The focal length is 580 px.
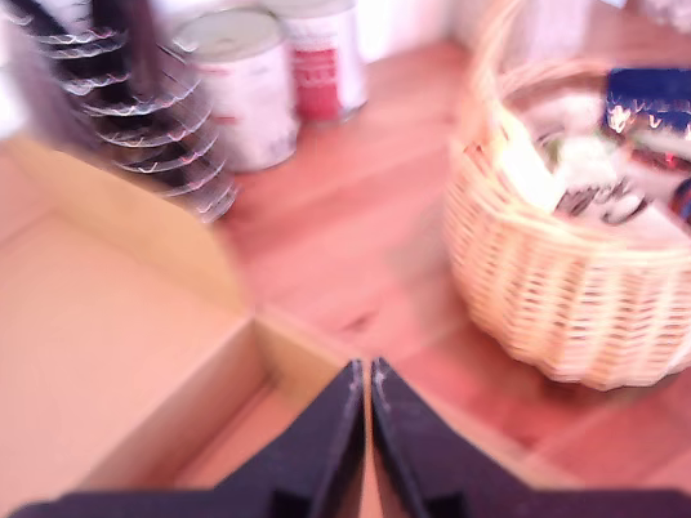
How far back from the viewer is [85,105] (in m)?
0.40

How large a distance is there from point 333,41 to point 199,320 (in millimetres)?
290

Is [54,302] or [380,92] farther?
[380,92]

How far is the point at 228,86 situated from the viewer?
1.535 ft

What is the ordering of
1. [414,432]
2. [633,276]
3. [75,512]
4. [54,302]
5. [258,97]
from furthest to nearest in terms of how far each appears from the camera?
[258,97] > [54,302] > [633,276] > [414,432] > [75,512]

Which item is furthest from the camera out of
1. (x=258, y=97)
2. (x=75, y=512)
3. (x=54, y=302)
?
(x=258, y=97)

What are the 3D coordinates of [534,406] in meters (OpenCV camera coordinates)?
(0.114, 0.089, 0.356)

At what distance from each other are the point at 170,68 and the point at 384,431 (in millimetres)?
380

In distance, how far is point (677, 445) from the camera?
33.4 cm

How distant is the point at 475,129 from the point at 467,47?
0.34m

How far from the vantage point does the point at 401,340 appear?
15.48 inches

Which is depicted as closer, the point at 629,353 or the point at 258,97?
the point at 629,353

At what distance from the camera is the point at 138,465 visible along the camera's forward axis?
0.991 ft

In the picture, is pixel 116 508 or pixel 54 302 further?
pixel 54 302

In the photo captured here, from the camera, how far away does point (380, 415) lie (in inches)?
4.16

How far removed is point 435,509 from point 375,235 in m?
0.39

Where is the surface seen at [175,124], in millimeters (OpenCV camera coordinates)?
(-123, -98, 422)

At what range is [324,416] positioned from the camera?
0.10 meters

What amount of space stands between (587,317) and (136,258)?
0.904 ft

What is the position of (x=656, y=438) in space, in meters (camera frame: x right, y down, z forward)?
(0.179, 0.103, 0.338)

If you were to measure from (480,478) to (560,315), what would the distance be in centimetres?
22.7

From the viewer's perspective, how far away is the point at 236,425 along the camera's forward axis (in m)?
0.36

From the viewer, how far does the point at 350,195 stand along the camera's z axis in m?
0.50
